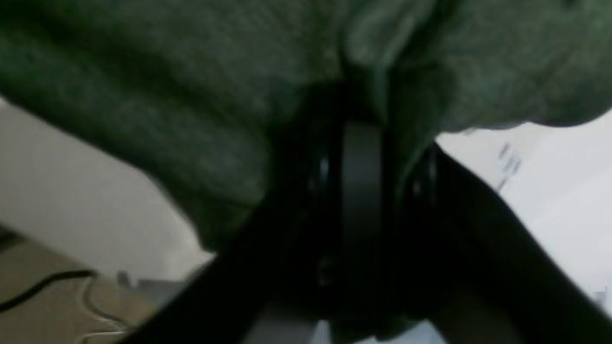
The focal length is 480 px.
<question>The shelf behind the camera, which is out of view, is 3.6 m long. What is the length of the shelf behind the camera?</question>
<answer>The shelf behind the camera is 3.6 m long.</answer>
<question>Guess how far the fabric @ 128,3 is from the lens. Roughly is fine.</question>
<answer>0.14 meters</answer>
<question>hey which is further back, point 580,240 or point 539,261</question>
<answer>point 580,240</answer>
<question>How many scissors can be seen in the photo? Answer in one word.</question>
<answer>Zero</answer>
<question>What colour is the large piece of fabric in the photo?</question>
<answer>Dark green</answer>
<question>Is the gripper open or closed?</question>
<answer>It looks closed</answer>
